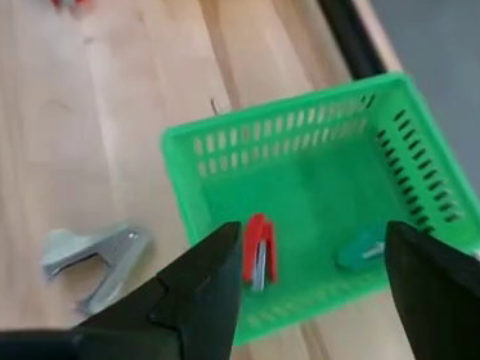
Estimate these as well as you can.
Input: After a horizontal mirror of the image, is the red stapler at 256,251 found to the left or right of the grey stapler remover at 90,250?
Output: left
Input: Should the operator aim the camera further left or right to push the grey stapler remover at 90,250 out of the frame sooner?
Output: right
